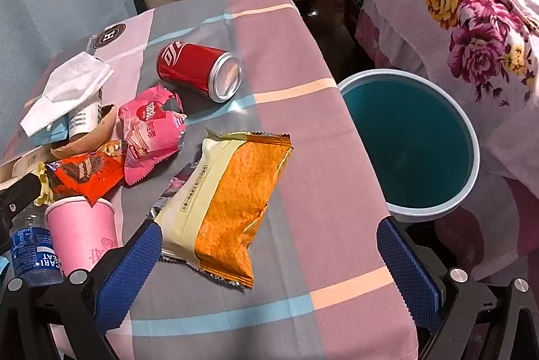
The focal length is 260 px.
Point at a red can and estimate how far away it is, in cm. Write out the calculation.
Pixel: (199, 71)
Opposite edges: (192, 89), (207, 46)
Apparent size = sqrt((207 - 192)^2 + (89 - 46)^2) = 46 px
Physical size ≈ 4.8 cm
Depth = focal length * physical size / apparent size = 260 * 4.8 / 46 = 27.1 cm
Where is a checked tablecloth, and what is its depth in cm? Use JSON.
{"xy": [282, 44], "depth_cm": 34.4}
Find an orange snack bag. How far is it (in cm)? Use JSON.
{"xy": [231, 201], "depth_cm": 19.9}
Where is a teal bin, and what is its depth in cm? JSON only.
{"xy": [410, 142], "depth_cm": 43.6}
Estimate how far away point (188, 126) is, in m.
0.28
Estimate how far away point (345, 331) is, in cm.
15.7
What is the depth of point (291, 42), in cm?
34.5
